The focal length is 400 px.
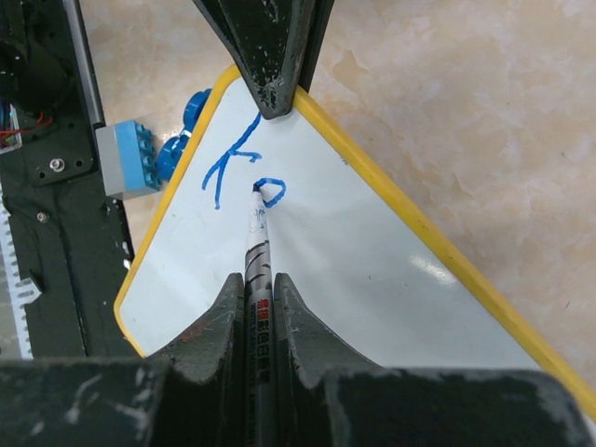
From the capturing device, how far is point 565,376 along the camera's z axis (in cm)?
14.3

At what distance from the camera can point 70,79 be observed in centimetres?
38.5

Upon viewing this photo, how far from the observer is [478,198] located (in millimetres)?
361

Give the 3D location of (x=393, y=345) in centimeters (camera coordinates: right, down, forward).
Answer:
(4.1, 5.3, 17.7)

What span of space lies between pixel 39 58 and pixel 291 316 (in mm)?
370

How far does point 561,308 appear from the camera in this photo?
1.146 ft

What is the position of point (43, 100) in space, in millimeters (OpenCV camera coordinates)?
(-239, -116, 362)

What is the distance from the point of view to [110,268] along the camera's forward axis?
0.38 meters

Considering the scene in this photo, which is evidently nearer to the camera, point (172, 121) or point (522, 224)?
point (522, 224)

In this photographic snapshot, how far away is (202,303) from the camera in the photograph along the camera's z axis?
253 millimetres

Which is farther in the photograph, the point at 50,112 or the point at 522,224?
the point at 50,112

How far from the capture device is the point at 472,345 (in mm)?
157

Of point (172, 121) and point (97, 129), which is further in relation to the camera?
point (172, 121)

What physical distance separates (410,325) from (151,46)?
373mm

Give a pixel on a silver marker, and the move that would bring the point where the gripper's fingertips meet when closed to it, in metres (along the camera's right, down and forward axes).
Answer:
(257, 234), offset (-0.004, -0.017, 0.010)

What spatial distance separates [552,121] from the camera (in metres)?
0.36

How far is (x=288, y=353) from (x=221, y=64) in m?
0.37

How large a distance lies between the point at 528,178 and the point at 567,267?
3.25 inches
